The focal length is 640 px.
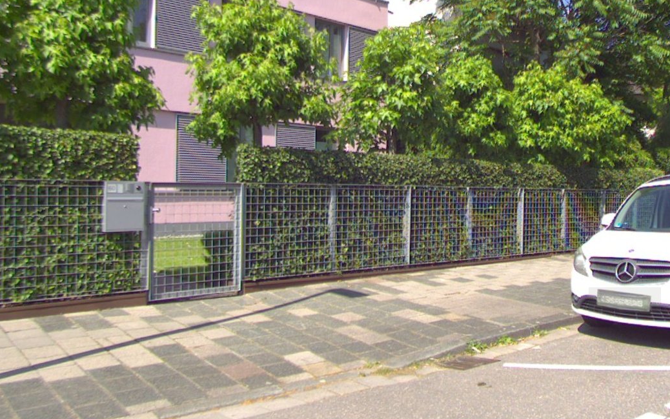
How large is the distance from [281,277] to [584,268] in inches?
153

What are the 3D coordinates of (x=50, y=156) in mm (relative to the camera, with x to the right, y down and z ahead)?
(-2982, -541, 6898)

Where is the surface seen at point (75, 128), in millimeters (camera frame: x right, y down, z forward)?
(-2811, -850, 7136)

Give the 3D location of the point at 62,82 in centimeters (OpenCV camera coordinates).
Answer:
(-294, -132, 707)

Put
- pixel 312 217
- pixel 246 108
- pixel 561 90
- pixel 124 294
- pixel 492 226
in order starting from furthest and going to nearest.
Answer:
pixel 561 90 → pixel 492 226 → pixel 312 217 → pixel 246 108 → pixel 124 294

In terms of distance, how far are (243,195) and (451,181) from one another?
13.2ft

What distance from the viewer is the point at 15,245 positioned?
6720 mm

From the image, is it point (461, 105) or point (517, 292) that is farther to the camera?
point (461, 105)

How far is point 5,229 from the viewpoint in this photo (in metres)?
6.68

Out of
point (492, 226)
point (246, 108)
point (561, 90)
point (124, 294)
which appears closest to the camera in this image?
point (124, 294)

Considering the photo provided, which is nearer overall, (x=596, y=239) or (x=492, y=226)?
(x=596, y=239)

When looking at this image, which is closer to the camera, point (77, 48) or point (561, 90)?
point (77, 48)

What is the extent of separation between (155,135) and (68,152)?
25.4 ft

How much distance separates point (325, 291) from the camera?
8.41 m

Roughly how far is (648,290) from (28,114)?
698cm

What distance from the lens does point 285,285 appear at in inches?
340

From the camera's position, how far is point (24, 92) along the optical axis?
718 centimetres

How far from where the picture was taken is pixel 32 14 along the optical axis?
23.0 ft

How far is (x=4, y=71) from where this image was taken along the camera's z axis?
7034 mm

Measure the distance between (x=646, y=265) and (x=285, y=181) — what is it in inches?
181

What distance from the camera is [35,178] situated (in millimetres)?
6795

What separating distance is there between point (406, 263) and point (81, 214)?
4.90 metres

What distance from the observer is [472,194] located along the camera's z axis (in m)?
11.0
